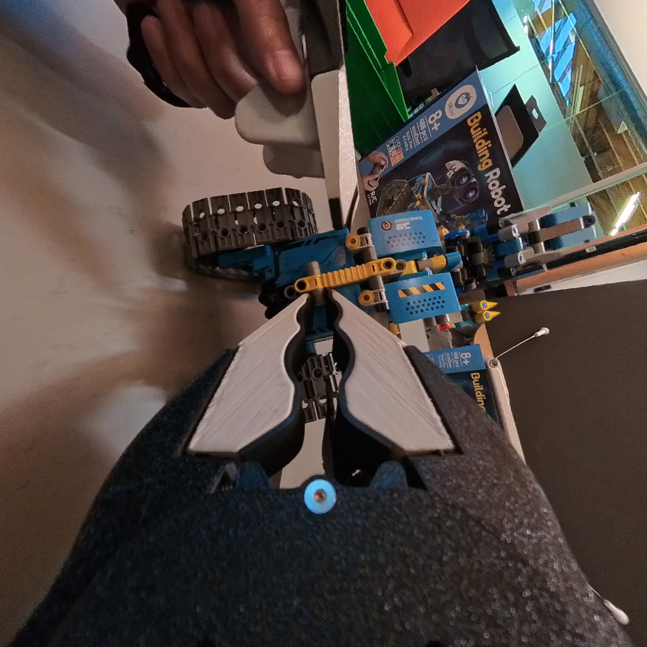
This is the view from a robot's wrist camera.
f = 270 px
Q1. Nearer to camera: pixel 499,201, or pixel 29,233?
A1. Pixel 29,233 sits closer.

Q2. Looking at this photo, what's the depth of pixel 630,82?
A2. About 289 centimetres.

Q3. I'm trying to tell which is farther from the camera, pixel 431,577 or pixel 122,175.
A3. Looks like pixel 122,175.

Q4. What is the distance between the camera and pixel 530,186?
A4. I'd estimate 335 centimetres.

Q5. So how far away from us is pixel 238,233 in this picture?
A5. 17 centimetres, roughly.

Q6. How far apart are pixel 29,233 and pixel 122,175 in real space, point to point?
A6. ~7 centimetres

